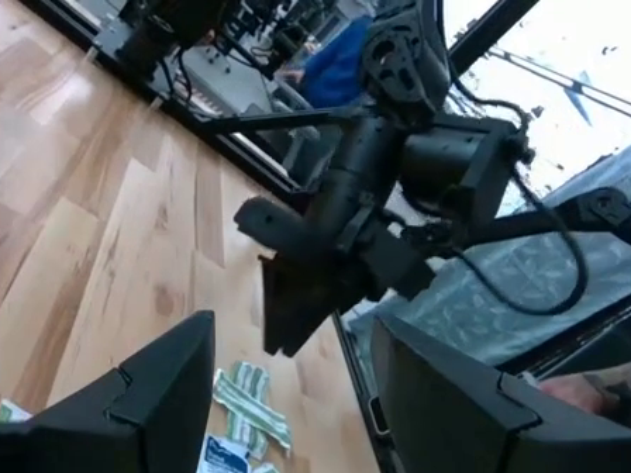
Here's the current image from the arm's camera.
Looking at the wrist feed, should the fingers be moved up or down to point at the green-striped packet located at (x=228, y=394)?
down
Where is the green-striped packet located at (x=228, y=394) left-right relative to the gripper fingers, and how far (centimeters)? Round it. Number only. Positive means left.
3
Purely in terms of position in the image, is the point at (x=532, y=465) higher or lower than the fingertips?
lower
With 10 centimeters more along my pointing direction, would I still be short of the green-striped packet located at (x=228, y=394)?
yes
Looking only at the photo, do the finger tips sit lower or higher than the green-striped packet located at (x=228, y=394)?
higher
